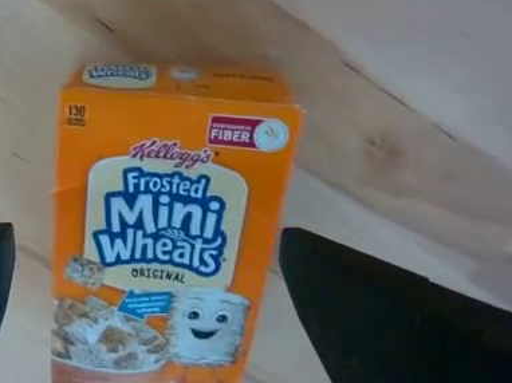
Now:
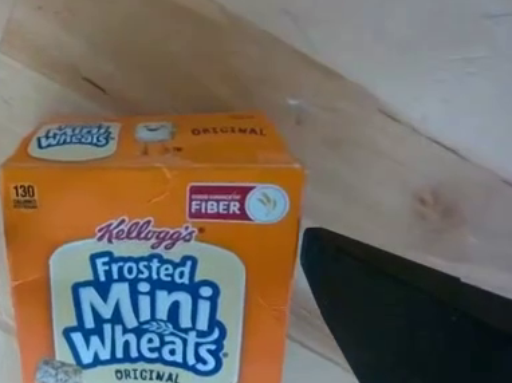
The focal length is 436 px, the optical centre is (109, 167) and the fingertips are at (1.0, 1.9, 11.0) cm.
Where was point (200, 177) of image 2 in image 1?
[221, 109]
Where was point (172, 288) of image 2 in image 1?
[187, 201]
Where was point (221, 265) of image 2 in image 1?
[229, 184]
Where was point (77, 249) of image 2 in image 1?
[113, 164]
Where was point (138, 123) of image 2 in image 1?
[171, 66]
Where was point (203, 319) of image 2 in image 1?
[209, 228]
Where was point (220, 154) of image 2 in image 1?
[238, 93]
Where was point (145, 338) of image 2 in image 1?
[160, 242]
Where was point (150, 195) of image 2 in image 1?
[179, 122]
